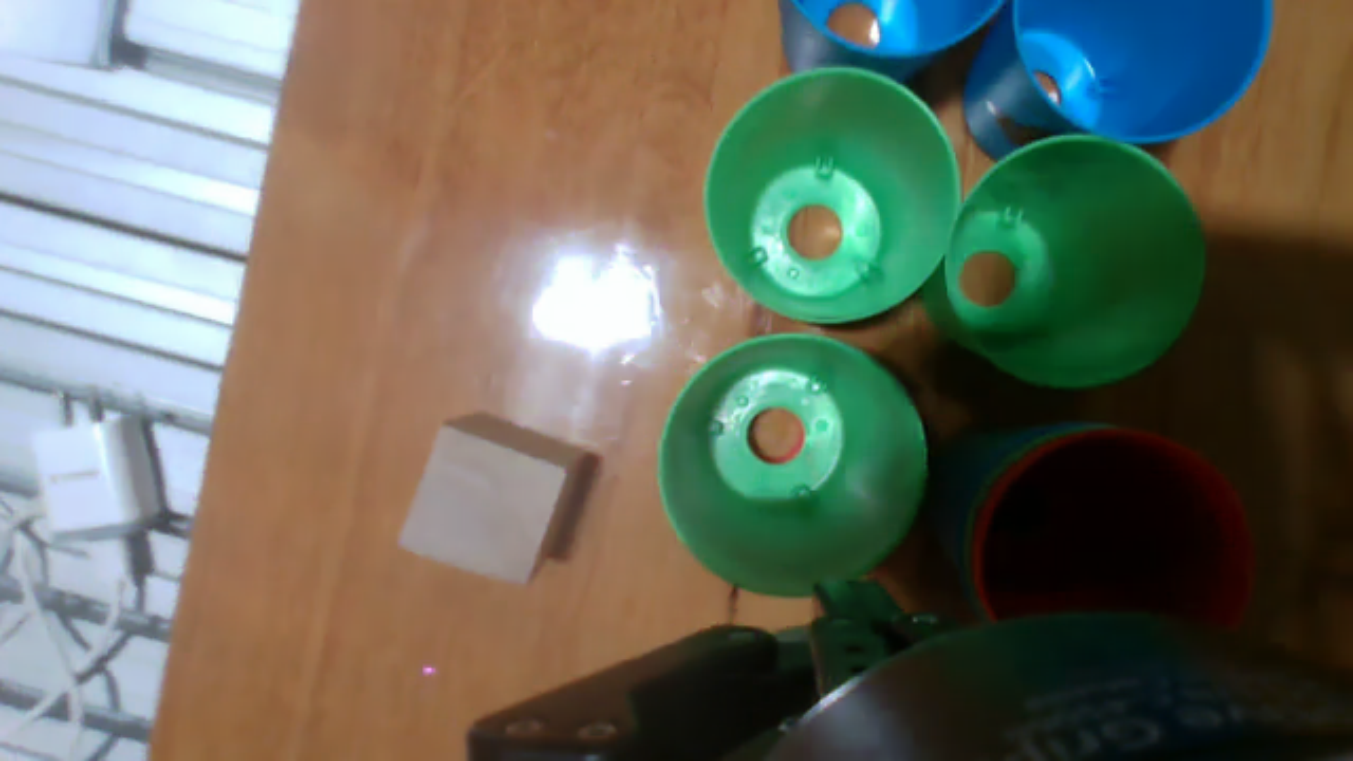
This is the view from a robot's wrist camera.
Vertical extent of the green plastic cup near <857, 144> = 8.4 cm
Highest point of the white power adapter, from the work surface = 2.4 cm
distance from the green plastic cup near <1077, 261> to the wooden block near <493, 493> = 23.3 cm
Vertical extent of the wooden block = 5.3 cm
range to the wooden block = 33.9 cm
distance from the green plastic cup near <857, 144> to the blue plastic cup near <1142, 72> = 10.9 cm
